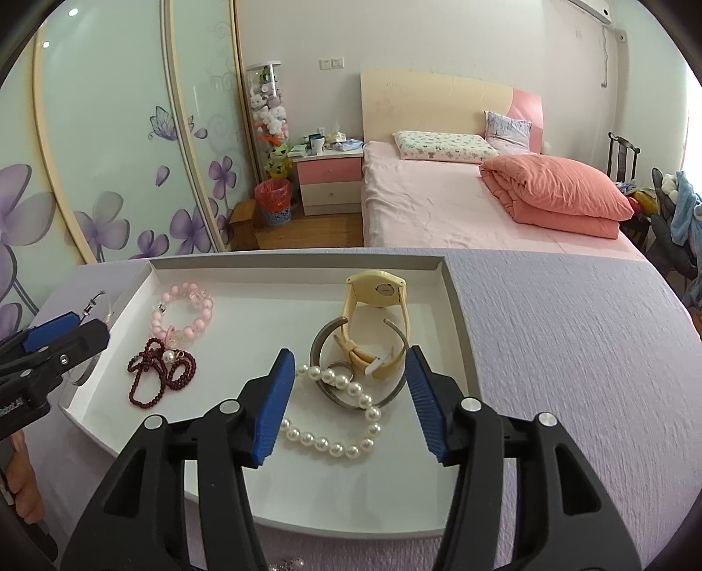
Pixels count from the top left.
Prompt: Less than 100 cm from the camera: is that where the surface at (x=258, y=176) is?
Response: no

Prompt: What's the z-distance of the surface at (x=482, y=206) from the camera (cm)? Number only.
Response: 103.1

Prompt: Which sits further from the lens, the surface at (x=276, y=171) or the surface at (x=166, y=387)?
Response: surface at (x=276, y=171)

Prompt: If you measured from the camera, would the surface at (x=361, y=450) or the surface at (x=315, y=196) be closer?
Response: surface at (x=361, y=450)

